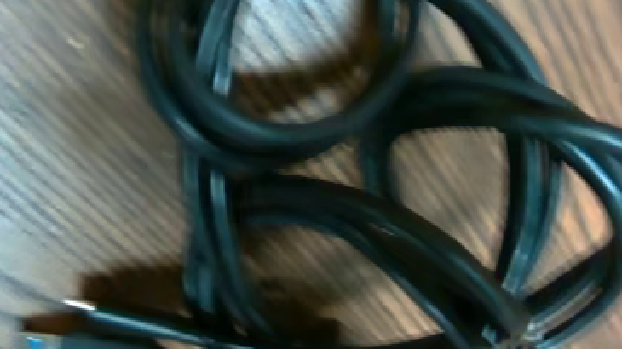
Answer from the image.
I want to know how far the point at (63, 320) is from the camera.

In this image, the depth of the point at (63, 320) is roughly 14.2 cm.

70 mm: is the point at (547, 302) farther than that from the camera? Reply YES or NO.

YES

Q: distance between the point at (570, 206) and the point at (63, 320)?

The Euclidean distance from the point at (570, 206) to the point at (63, 320) measures 15.3 cm.

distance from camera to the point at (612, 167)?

Measured from the camera, the point at (612, 167) is 11.4 cm away.

